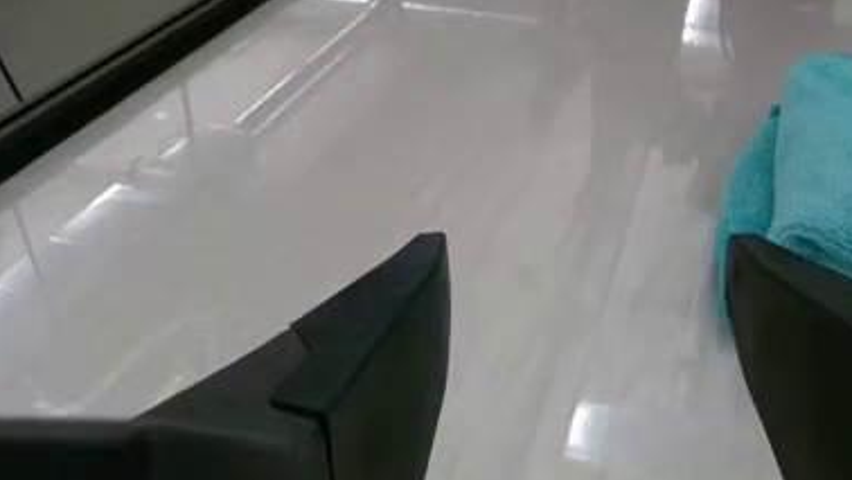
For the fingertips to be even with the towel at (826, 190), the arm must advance 5.7 inches.
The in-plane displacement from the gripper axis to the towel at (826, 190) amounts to 3.8 inches to the right and 1.8 inches down.
